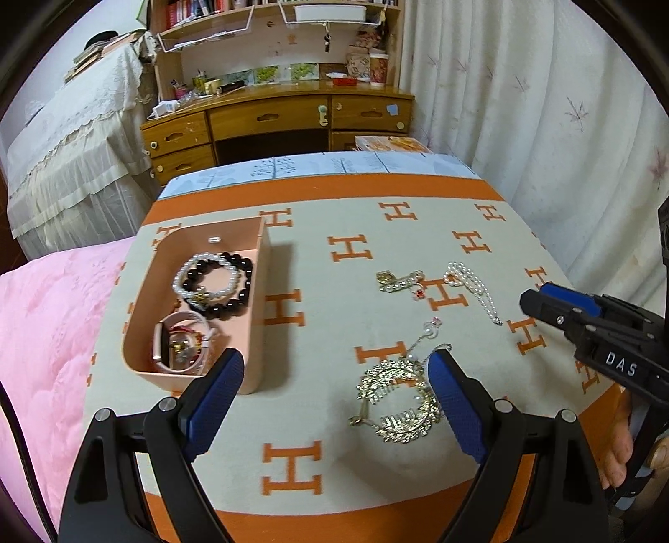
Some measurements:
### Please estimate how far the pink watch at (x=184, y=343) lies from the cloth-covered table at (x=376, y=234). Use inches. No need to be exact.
~10 inches

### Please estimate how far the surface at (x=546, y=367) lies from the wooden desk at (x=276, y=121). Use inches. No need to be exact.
~43 inches

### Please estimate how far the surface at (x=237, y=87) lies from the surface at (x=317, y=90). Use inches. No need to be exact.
~23 inches

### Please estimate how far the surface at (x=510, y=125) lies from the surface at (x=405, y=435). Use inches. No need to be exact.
~27 inches

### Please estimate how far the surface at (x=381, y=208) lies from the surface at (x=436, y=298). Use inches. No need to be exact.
~6 inches

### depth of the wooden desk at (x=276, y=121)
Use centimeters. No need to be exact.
~86 centimeters

